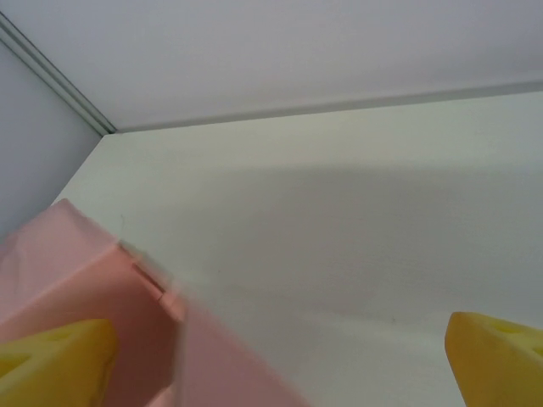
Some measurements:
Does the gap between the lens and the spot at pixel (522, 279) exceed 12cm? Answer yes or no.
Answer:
yes
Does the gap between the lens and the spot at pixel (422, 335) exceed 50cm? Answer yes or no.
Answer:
no
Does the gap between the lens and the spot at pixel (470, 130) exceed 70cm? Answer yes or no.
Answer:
no
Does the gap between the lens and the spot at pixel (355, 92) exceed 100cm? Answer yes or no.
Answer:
no
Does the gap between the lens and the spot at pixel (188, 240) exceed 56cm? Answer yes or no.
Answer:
no
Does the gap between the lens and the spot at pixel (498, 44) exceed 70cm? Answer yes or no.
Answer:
no
